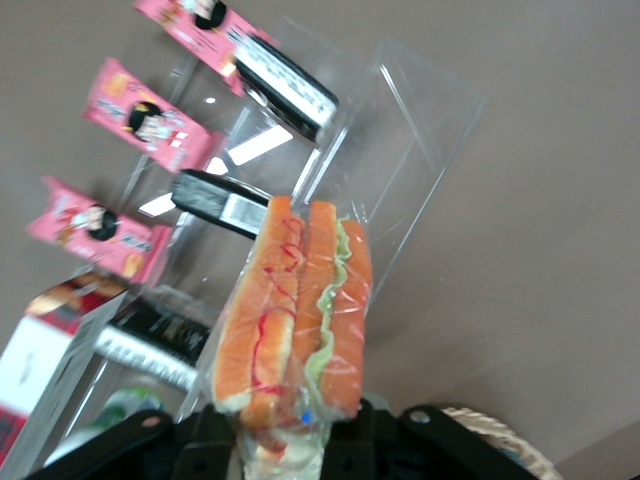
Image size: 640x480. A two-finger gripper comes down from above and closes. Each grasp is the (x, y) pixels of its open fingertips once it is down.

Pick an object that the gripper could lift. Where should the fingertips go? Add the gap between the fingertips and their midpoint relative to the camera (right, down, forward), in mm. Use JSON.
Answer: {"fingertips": [[266, 127], [310, 66]], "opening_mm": 55, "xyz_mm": [-26, -105, 283]}

